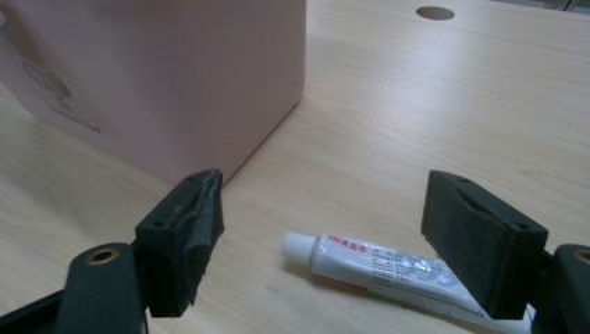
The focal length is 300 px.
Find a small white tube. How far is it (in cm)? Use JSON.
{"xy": [390, 269], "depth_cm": 14.7}
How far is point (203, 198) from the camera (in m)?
0.082
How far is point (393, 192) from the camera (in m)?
0.204
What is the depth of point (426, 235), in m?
0.096
